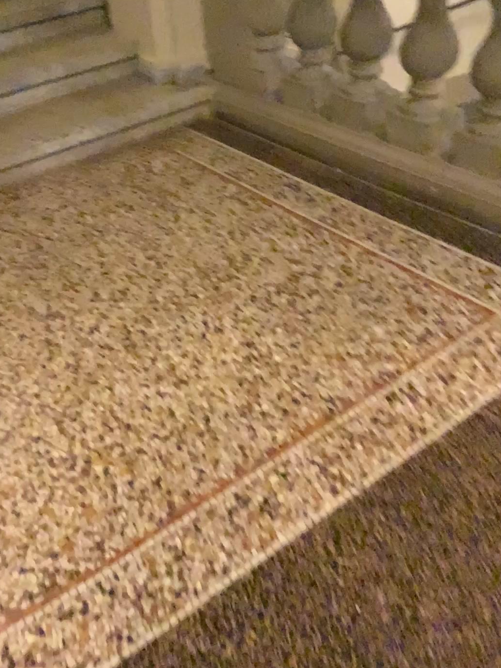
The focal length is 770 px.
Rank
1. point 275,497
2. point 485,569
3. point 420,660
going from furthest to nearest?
point 275,497
point 485,569
point 420,660

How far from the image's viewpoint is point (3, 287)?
7.53 ft

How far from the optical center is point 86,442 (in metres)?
1.75

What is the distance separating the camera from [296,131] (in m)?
2.90

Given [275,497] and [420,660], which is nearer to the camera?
[420,660]

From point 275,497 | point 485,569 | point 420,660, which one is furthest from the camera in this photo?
point 275,497

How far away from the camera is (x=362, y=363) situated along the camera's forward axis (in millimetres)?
1919

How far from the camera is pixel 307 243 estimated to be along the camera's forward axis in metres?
2.39

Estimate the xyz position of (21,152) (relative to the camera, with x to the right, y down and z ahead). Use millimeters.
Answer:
(-850, -671, 2794)

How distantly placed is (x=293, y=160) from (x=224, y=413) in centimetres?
139

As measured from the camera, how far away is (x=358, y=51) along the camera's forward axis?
99.9 inches

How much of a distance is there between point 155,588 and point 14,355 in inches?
32.9

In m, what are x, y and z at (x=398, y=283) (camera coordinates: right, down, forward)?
(0.41, -0.14, 2.18)

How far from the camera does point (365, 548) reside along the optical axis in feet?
4.90

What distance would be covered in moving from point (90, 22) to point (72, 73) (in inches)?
17.5

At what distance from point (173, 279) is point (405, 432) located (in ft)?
2.83

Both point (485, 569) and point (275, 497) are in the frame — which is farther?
point (275, 497)

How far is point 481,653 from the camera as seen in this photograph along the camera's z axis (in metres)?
1.32

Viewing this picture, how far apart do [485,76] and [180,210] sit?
41.3 inches

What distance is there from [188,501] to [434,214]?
1.31 m

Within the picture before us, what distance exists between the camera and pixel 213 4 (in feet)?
9.75

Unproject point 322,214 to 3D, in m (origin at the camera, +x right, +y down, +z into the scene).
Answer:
(0.24, -0.39, 2.53)
